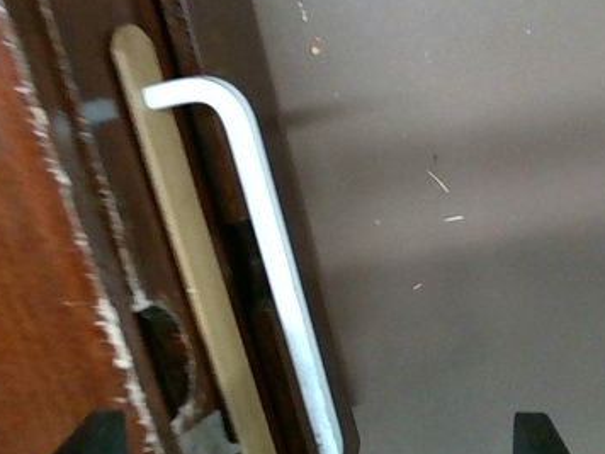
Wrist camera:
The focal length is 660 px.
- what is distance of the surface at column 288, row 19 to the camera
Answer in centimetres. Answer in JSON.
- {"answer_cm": 35.5}
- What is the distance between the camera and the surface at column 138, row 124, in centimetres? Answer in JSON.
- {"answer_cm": 20.9}
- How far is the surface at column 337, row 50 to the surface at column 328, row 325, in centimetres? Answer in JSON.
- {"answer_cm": 16.2}
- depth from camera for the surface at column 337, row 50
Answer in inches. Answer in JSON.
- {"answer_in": 14.0}
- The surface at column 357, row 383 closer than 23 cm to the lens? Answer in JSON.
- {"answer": false}
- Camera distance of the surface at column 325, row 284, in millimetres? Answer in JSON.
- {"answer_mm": 403}
